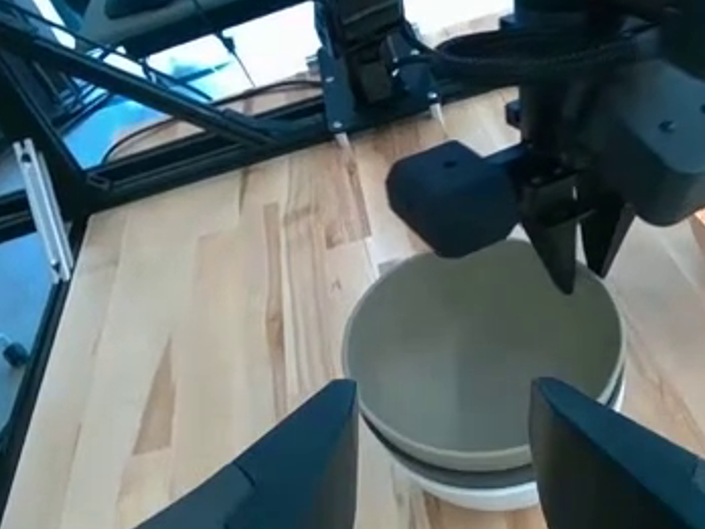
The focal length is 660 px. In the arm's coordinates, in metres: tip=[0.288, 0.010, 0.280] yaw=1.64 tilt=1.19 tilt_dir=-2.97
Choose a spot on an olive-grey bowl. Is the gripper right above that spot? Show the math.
Olive-grey bowl: pixel (483, 349)
Going straight down, the gripper lands: below the picture
Gap right in the picture ≈ -0.007 m
Gap up in the picture ≈ 0.189 m
Picture right, in the arm's axes = (cos(yaw), sin(yaw)) = (cos(1.64), sin(1.64)) = (-0.069, 0.998)
Picture up, in the arm's axes = (-sin(yaw), cos(yaw)) = (-0.998, -0.069)
Move = gap right × picture right + gap up × picture up = -0.007 × (-0.069, 0.998) + 0.189 × (-0.998, -0.069) = (-0.188, -0.020) m
Goal = tip + move = (0.288, 0.010) + (-0.188, -0.020) = (0.100, -0.010) m
Length of the move = √((-0.188)² + (-0.020)²) = 0.189 m
Lined up (within 0.02 m)? 0.189 ≥ 0.02, so no
